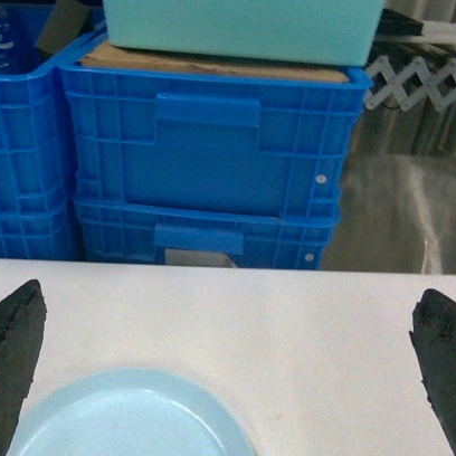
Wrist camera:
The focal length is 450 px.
The big dark-blue crate at (217, 143) has a depth from the camera of 47.4 centimetres.
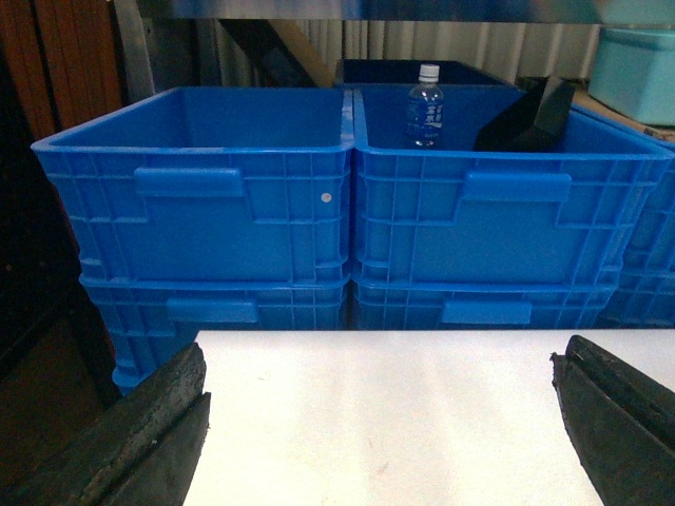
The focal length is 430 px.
The big dark-blue crate at (385, 306) has a depth from the camera of 50.2 centimetres.
